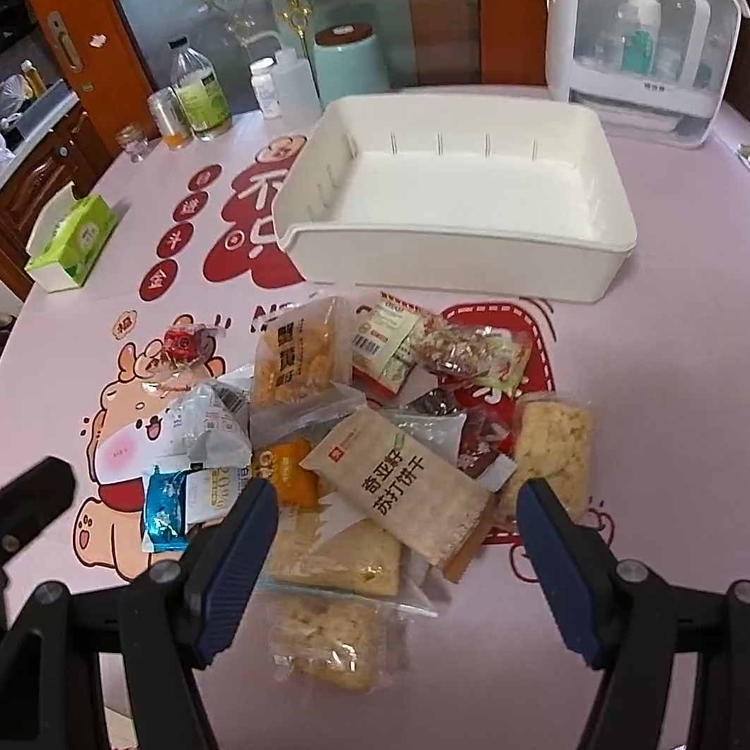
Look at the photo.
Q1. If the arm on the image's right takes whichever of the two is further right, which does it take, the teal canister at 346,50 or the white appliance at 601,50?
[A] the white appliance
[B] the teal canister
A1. [A]

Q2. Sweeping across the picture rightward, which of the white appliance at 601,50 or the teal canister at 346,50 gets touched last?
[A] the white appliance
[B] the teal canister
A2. [A]

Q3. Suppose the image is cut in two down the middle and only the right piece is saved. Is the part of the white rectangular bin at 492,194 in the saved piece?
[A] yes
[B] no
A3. [A]

